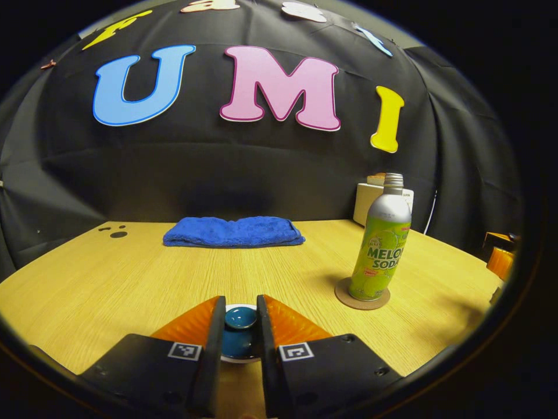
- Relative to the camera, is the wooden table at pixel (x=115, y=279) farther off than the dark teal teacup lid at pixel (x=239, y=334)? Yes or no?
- yes
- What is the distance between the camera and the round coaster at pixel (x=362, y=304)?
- roughly 213 millimeters
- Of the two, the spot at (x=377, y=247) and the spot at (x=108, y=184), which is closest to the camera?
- the spot at (x=377, y=247)
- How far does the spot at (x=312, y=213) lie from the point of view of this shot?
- roughly 661 millimeters
